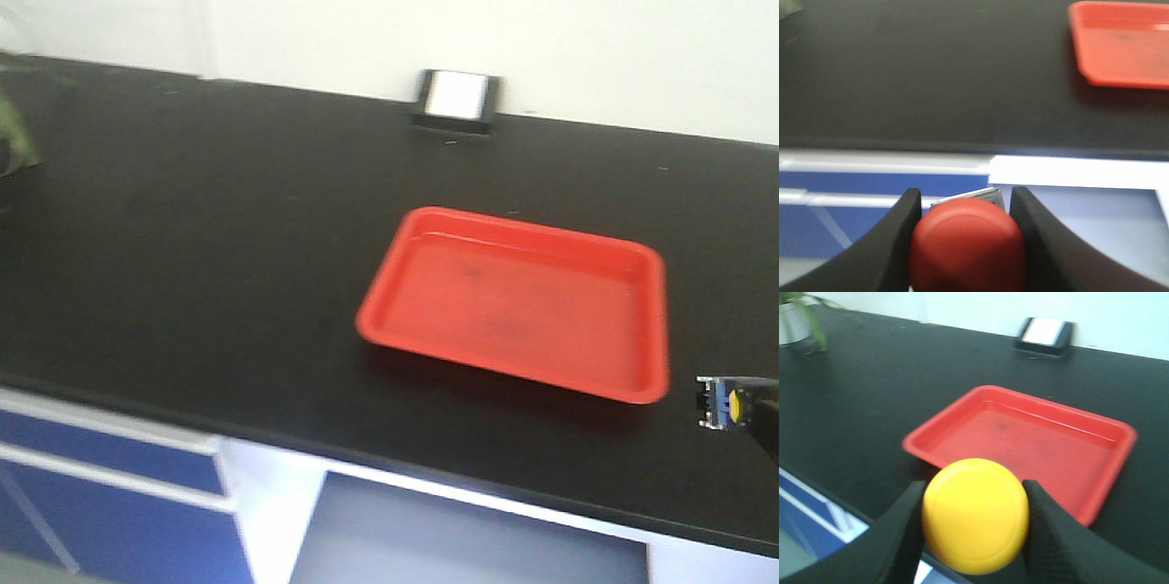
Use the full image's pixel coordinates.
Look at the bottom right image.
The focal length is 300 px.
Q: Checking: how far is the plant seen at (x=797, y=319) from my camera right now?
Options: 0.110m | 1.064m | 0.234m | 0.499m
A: 1.064m
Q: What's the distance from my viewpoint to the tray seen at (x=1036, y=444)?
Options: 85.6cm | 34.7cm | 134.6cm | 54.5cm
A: 54.5cm
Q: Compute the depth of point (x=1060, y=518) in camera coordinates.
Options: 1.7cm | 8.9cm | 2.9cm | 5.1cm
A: 8.9cm
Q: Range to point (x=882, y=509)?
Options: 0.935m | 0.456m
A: 0.456m
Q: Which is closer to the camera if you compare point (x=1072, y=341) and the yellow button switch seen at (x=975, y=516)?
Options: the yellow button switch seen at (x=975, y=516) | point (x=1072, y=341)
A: the yellow button switch seen at (x=975, y=516)
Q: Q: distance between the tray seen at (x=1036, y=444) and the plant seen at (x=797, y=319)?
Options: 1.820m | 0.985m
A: 0.985m
